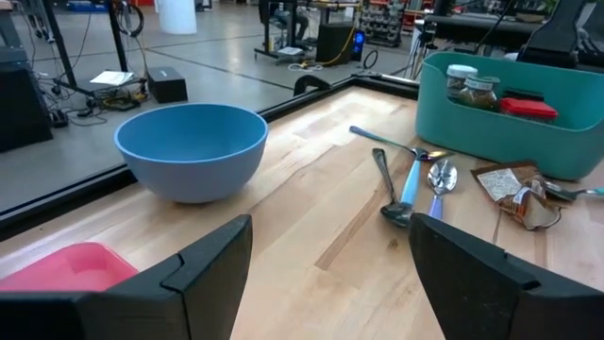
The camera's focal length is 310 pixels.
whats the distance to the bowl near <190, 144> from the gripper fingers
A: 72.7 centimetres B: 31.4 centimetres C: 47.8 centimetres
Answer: B
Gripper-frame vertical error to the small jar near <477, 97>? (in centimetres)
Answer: 0.7 centimetres up
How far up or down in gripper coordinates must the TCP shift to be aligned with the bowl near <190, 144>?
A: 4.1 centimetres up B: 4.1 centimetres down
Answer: B
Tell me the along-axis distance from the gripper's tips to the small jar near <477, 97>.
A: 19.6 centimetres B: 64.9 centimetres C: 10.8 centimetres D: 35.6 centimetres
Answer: D
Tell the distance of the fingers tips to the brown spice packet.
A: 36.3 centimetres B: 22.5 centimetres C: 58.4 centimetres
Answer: A
